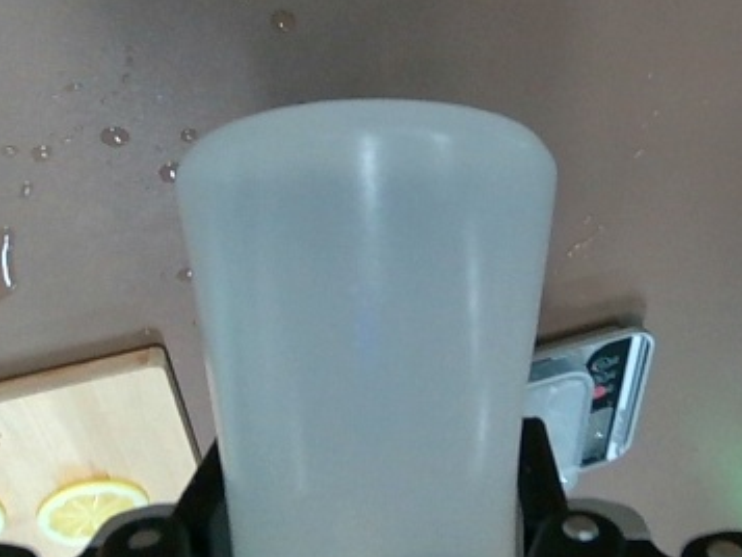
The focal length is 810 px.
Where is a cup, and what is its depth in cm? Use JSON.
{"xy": [364, 235], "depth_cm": 12.8}
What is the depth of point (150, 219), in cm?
37.9
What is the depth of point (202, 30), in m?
0.33
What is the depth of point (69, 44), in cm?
31.9
